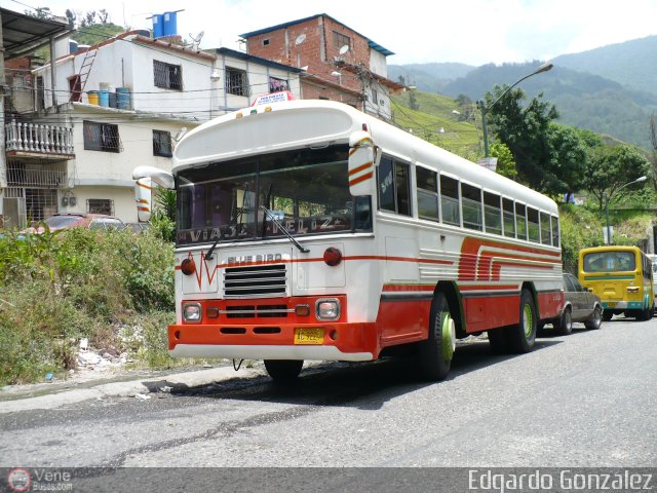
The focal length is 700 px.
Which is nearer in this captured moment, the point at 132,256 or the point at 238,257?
the point at 238,257

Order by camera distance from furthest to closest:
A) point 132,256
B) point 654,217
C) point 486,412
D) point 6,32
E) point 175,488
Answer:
1. point 654,217
2. point 6,32
3. point 132,256
4. point 486,412
5. point 175,488

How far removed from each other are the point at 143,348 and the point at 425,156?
522 cm

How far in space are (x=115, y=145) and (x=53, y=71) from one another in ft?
13.6

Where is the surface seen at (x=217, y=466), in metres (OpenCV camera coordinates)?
(-0.77, 1.52, 4.82)

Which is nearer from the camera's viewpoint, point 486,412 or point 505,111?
point 486,412

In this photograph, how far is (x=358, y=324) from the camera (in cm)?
705

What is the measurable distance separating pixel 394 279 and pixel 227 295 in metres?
1.87

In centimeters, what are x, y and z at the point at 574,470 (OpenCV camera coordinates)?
(165, 151, 471)

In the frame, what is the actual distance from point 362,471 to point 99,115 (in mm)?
28804

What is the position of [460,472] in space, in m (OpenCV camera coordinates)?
(0.88, 1.51, 4.67)

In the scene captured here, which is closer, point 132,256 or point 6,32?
point 132,256

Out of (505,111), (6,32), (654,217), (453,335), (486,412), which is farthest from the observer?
(654,217)

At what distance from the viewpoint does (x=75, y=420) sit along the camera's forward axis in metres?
6.37

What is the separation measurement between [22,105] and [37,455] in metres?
31.5

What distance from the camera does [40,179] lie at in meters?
29.3

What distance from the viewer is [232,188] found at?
26.1 ft

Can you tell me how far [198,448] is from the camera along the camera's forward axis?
534 cm

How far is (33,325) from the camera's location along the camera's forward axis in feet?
31.8

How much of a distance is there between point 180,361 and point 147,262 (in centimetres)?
338

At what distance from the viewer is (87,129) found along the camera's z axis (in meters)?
30.3

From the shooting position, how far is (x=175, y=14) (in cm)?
3634

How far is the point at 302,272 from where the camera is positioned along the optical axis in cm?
737
